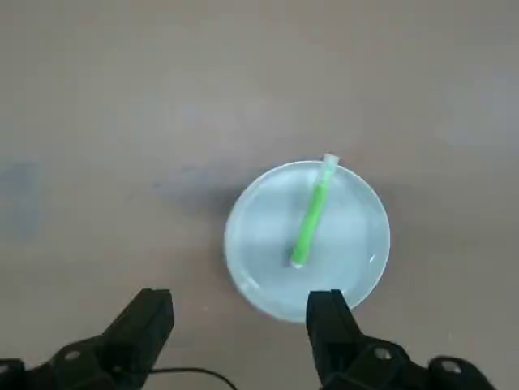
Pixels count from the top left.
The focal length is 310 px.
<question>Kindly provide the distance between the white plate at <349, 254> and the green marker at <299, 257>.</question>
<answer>2.4 in</answer>
